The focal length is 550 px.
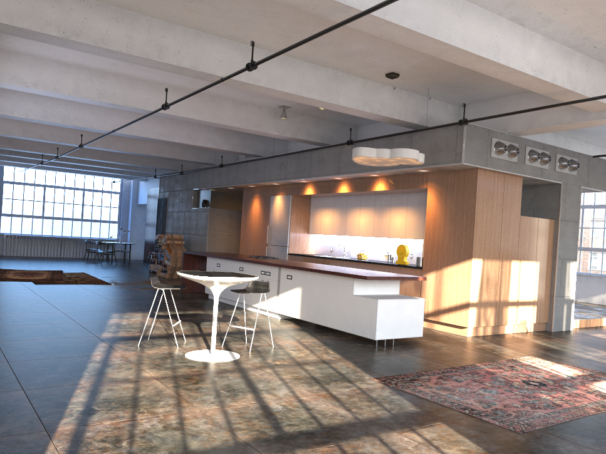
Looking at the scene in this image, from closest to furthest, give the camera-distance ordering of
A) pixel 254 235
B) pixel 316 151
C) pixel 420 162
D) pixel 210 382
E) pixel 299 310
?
pixel 210 382 → pixel 420 162 → pixel 299 310 → pixel 316 151 → pixel 254 235

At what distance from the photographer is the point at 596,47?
262 inches

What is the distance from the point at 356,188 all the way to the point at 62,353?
673cm

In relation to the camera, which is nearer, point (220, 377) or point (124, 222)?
point (220, 377)

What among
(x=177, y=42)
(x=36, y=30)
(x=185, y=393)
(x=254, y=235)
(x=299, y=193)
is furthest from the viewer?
(x=254, y=235)

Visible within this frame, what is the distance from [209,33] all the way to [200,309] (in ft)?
16.7

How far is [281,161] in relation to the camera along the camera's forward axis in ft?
42.4

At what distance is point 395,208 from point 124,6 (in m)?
6.36

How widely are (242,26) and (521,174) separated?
17.2 feet

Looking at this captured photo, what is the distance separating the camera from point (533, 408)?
489 centimetres

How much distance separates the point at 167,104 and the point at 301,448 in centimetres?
626

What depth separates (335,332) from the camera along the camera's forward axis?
8471mm

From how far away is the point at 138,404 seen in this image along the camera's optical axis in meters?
4.50

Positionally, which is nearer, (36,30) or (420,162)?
(36,30)

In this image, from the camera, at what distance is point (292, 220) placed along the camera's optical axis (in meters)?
13.4

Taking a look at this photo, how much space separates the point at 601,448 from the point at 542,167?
647cm

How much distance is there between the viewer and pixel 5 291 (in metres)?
11.3

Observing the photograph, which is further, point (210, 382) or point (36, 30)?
point (36, 30)

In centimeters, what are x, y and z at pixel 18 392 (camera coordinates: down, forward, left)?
(137, 467, 235)

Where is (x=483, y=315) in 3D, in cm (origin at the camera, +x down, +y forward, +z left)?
(144, 890, -295)

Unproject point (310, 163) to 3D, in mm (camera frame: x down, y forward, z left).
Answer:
(-1352, 11914, -163)

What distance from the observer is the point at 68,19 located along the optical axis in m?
6.36

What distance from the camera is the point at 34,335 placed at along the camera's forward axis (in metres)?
7.03
